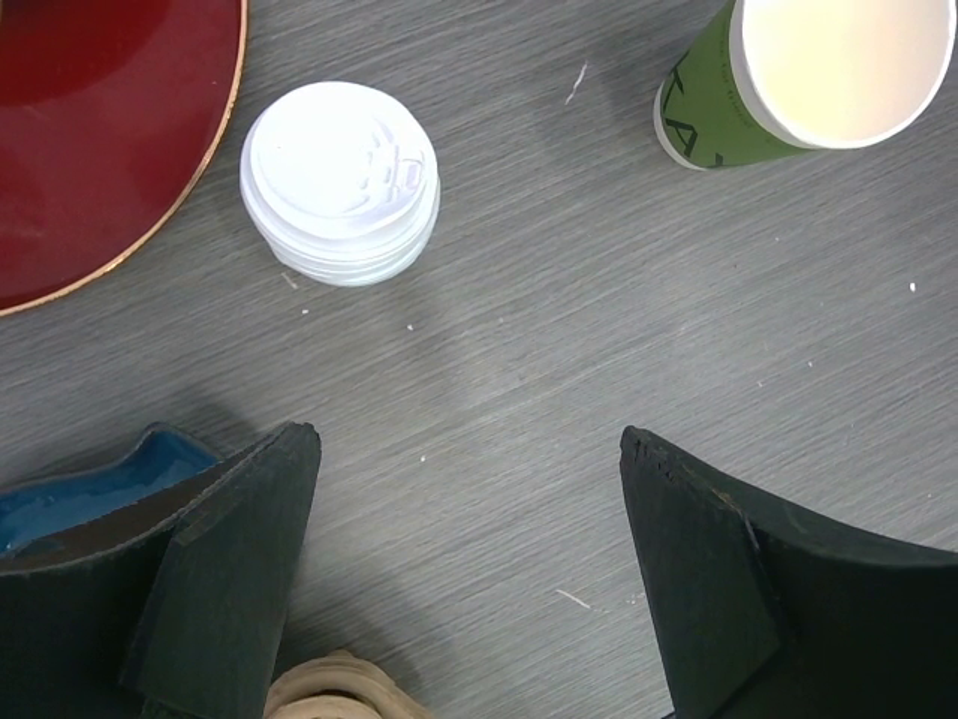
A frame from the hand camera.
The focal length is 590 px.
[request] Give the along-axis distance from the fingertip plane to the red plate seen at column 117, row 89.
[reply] About 20.5 centimetres.
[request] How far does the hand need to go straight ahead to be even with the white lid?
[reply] About 15.9 centimetres.
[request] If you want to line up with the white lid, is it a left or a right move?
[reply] Left.
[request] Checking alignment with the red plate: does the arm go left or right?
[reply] Left.
